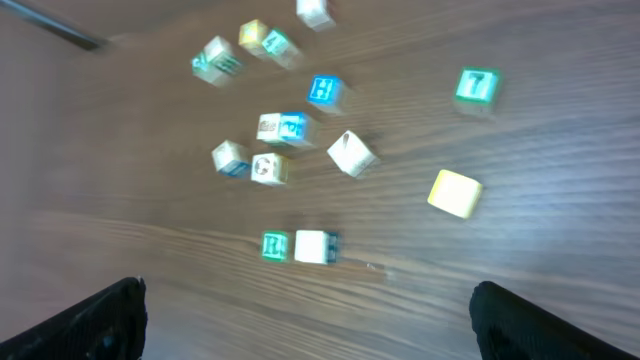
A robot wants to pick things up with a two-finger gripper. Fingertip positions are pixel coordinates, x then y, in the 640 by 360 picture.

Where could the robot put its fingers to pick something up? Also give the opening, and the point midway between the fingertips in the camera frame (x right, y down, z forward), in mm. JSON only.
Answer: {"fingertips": [[270, 60], [302, 46]], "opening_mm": 49, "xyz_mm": [-39, -156, 405]}

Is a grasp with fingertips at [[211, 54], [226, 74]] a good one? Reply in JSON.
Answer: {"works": true}

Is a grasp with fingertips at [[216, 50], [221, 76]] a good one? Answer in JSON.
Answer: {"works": true}

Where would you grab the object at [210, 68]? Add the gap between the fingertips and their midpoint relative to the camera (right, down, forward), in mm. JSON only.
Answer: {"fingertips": [[210, 90], [227, 34]], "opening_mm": 87, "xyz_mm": [-142, -169, 471]}

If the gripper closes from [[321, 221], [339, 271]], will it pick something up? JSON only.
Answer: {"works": true}

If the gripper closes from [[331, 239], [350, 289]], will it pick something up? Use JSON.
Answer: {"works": false, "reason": "finger_hits_object"}

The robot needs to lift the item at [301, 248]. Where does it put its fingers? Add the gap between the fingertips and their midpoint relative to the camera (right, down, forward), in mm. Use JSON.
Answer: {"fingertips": [[321, 269], [327, 224]], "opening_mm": 45, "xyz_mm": [7, 68, 326]}

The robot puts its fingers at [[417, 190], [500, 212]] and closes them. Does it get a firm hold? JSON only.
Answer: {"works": true}

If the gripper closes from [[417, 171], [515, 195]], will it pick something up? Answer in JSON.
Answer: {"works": true}

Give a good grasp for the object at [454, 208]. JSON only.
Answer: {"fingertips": [[427, 186], [491, 210]]}

